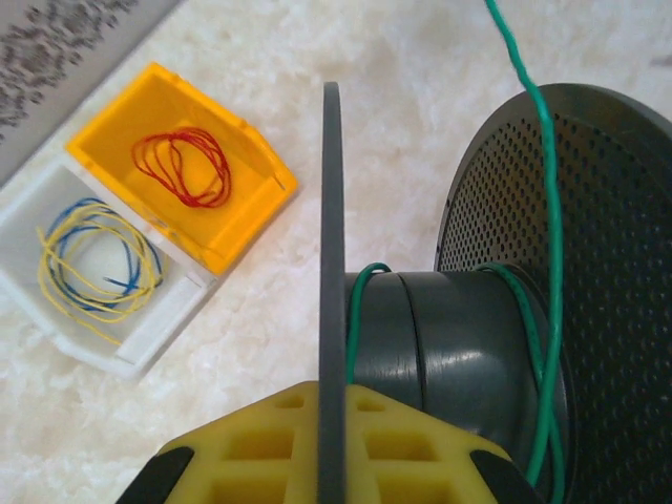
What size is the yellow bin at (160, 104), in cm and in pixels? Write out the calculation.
Real size ≈ 18.4 cm
Edges: (114, 100), (260, 228)
Size in the image = √((260 − 114)² + (228 − 100)²) = 194 px
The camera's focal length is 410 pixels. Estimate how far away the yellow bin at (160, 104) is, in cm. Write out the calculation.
Depth = focal length × real size / size in the image = 410 × 18.4 / 194 = 38.9 cm
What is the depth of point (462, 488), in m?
0.057
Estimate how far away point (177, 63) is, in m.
0.492
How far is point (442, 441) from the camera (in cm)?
6.8
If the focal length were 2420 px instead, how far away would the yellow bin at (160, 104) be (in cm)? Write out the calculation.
Depth = focal length × real size / size in the image = 2420 × 18.4 / 194 = 229.5 cm
